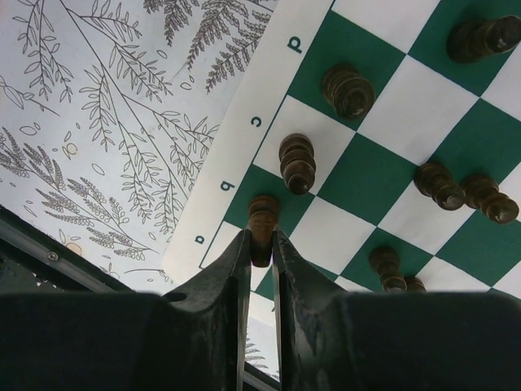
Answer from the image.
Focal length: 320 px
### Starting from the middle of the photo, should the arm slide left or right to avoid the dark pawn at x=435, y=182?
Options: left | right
left

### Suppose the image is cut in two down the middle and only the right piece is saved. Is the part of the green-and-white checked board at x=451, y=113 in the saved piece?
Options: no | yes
yes

